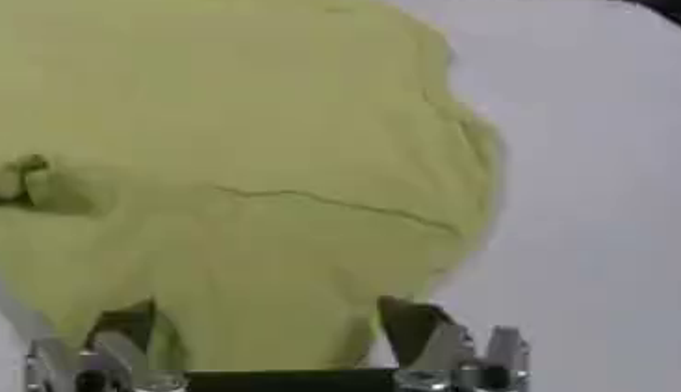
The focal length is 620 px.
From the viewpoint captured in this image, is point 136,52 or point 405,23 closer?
point 136,52

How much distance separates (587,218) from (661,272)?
4.2cm

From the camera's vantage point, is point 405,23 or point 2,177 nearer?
point 2,177

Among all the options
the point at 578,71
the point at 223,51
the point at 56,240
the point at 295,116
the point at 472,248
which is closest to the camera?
the point at 56,240

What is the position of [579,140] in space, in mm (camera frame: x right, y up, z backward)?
(147, 35, -404)

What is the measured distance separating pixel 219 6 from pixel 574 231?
0.336m

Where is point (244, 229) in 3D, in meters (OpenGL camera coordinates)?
(-0.043, -0.015, -0.269)

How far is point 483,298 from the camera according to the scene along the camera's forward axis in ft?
0.868

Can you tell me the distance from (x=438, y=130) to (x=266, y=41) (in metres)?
0.160

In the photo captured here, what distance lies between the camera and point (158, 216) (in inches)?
10.47

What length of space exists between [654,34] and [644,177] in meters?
0.303

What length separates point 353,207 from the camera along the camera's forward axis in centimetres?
29.9

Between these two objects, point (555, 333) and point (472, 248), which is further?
point (472, 248)

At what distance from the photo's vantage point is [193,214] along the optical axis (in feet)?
0.893

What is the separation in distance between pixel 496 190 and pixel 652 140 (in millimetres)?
148

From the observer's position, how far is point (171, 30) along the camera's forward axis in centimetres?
45.0

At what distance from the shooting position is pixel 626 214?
0.339m

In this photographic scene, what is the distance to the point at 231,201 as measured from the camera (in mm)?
285

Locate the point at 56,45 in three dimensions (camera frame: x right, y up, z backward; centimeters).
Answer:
(-19.5, 10.3, -39.9)

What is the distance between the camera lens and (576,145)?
15.59 inches

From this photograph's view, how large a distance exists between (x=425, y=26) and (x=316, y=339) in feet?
1.196

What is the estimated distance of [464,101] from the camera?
0.424 meters

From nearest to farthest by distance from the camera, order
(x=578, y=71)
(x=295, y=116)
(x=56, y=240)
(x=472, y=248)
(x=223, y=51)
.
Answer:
(x=56, y=240), (x=472, y=248), (x=295, y=116), (x=223, y=51), (x=578, y=71)
